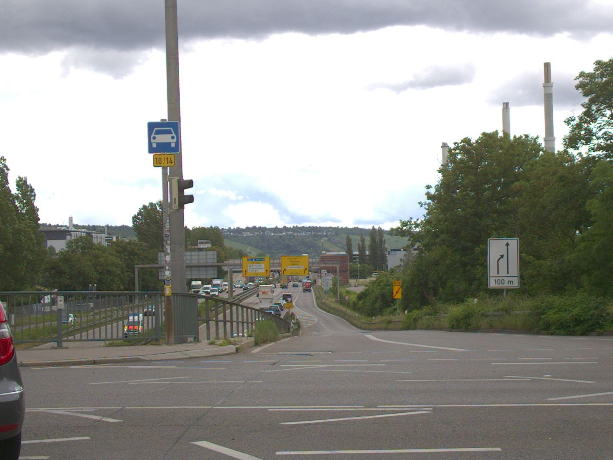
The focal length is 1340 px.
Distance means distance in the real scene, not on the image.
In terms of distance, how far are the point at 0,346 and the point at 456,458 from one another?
311cm

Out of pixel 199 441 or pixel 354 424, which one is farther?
pixel 354 424

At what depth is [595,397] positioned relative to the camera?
12.7 metres

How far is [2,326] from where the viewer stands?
749cm

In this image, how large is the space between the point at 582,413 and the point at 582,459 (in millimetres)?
2614

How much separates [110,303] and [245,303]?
13.9 meters

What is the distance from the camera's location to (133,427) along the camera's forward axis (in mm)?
10499

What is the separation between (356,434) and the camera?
992 cm

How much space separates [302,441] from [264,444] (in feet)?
0.90

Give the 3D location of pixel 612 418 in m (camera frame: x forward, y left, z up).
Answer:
(10.80, -2.48, -1.52)

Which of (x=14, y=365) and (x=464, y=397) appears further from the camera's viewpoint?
(x=464, y=397)

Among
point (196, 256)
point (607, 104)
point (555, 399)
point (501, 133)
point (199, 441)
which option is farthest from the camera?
point (501, 133)

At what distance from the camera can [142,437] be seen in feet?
32.4

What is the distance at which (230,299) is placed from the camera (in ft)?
106

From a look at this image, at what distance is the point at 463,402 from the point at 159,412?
282 cm

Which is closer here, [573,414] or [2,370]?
[2,370]

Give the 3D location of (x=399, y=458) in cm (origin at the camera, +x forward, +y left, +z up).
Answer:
(876, -61, -149)

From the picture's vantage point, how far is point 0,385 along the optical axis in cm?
741

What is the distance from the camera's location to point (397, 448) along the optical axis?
912cm

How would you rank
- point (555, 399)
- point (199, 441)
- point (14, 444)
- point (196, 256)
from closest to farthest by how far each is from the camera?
point (14, 444) < point (199, 441) < point (555, 399) < point (196, 256)

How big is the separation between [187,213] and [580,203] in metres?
30.4

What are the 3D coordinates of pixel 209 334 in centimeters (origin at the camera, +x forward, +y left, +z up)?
(2742, 198, -213)

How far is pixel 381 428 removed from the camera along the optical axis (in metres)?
10.3
